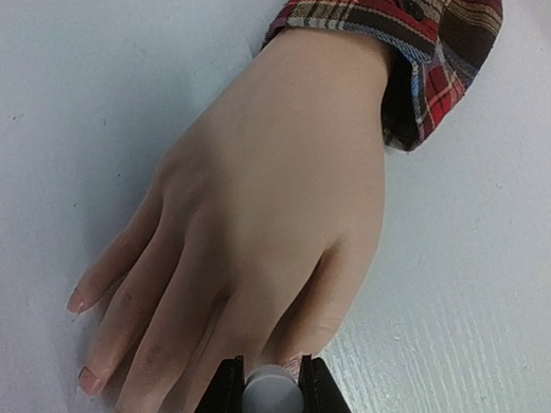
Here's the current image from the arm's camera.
At what distance from the camera does the surface at [491, 283] appear?
A: 14.5 centimetres
B: 5.4 centimetres
C: 3.3 centimetres
D: 8.8 centimetres
A

From this vantage point, how far off is the surface at [347, 351]?
A: 13.6 centimetres
B: 20.4 centimetres
C: 9.0 centimetres
A

Distance of the surface at [48, 16] from the lens?
A: 11.8 centimetres
B: 25.9 centimetres
C: 17.5 centimetres
C

What's the distance to the surface at [543, 133] from the camera position?
A: 33.9 centimetres
B: 16.9 centimetres
B

Is the surface at [283, 89] less than 6.8 centimetres from the camera?
A: No
B: Yes
A

Guess how far the surface at [28, 114] is from the lens.
A: 15.6 centimetres
B: 7.2 centimetres
C: 3.3 centimetres
A

